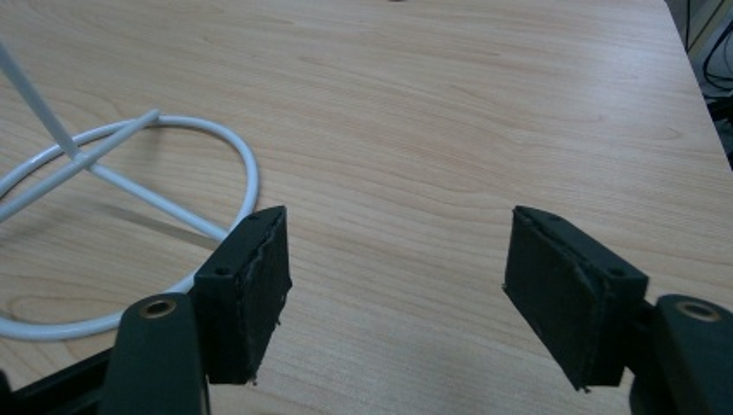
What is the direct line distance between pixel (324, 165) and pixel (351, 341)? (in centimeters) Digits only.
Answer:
9.7
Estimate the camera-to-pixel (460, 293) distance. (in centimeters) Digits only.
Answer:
15.1
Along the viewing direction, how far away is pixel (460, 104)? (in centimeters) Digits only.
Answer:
23.6
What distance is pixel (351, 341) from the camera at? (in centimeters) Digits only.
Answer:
13.8
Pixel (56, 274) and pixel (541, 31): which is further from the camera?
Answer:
pixel (541, 31)
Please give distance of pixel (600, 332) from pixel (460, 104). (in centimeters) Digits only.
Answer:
19.1
